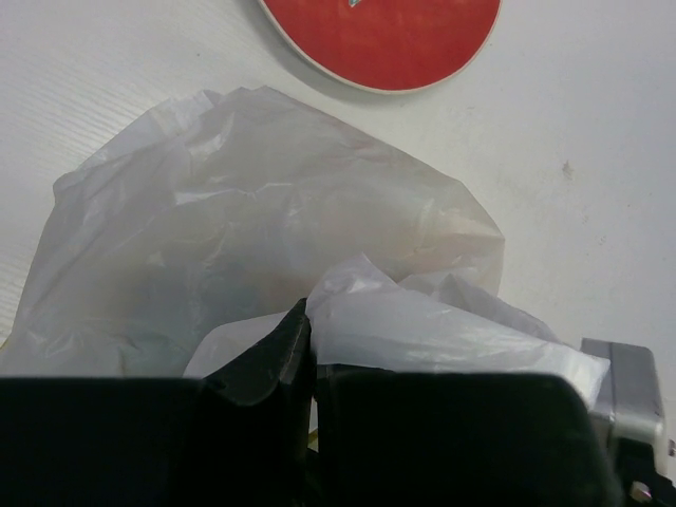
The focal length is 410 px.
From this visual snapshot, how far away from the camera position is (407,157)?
1.027ft

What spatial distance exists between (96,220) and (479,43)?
29.5cm

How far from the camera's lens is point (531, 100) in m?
0.375

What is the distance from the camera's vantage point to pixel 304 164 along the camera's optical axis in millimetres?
265

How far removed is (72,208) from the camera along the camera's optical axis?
0.237 meters

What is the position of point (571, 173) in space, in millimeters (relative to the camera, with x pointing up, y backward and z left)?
(85, -405, -236)

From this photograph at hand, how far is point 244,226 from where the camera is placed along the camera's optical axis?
25.3 cm

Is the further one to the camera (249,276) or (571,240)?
(571,240)

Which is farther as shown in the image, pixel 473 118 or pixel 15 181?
pixel 473 118

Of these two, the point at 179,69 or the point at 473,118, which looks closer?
the point at 179,69

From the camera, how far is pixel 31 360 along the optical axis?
232 mm

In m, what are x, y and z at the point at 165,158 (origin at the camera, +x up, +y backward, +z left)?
(0.061, -0.248, 0.102)

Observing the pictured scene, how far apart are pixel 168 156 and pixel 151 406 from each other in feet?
0.801

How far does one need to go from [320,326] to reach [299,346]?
0.43 inches

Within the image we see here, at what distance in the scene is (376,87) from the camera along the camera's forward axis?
0.283 meters

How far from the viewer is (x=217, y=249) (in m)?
0.252

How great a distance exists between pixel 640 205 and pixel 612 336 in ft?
0.493

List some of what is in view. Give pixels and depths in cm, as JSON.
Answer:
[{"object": "bag", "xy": [254, 211], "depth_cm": 25.4}]
